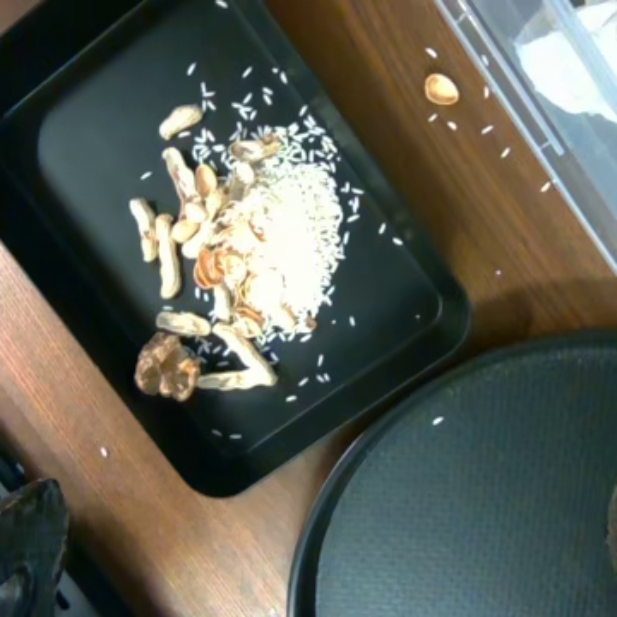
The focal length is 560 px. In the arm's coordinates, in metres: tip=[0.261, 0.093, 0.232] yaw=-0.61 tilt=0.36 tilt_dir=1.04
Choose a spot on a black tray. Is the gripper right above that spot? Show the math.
Black tray: pixel (45, 113)
Spot straight below the gripper: (353, 327)
Gap right in the picture ≈ -0.184 m
Gap up in the picture ≈ 0.125 m
Picture right, in the arm's axes = (cos(yaw), sin(yaw)) = (cos(-0.61), sin(-0.61)) = (0.820, -0.573)
Picture up, in the arm's axes = (-sin(yaw), cos(yaw)) = (0.573, 0.820)
Move = gap right × picture right + gap up × picture up = -0.184 × (0.820, -0.573) + 0.125 × (0.573, 0.820) = (-0.079, 0.208) m
New position = tip + move = (0.261, 0.093) + (-0.079, 0.208) = (0.182, 0.301) m
Length of the move = √((-0.079)² + 0.208²) = 0.222 m
Lined up (within 0.02 m)? 0.222 ≥ 0.02, so no
